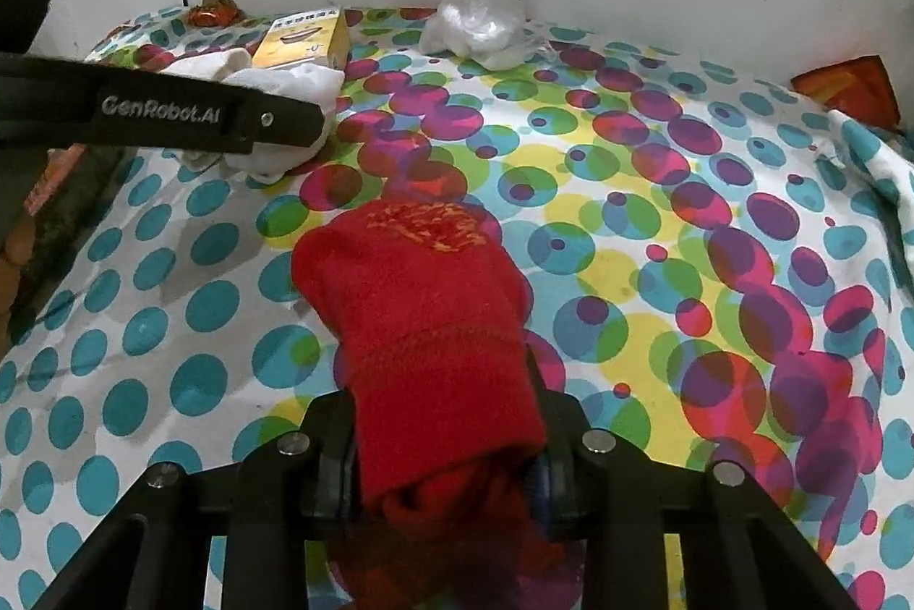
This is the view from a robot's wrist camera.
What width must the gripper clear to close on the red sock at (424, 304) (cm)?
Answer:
Just about 3.7 cm.
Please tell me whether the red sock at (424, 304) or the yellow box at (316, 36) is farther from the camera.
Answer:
It would be the yellow box.
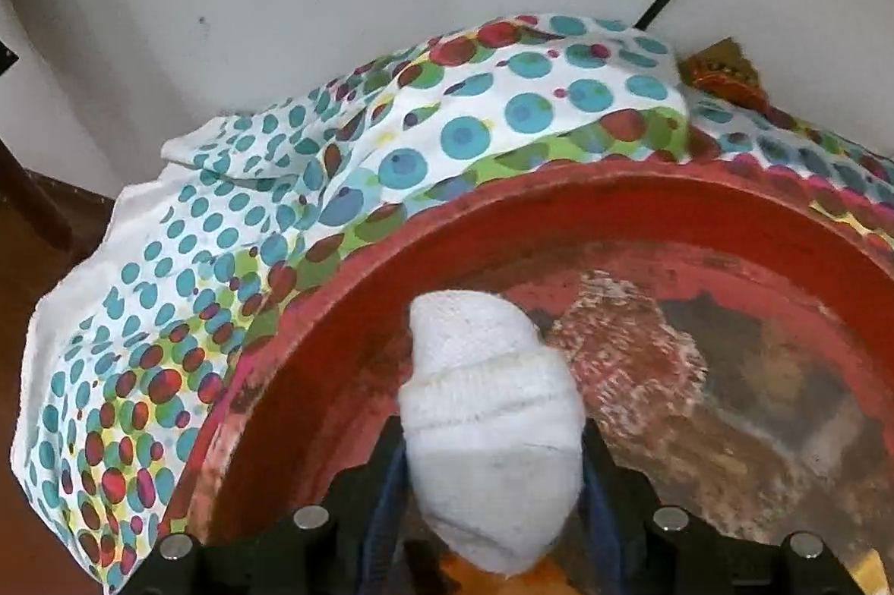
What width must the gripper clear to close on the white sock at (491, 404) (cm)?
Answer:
Just about 4.2 cm.
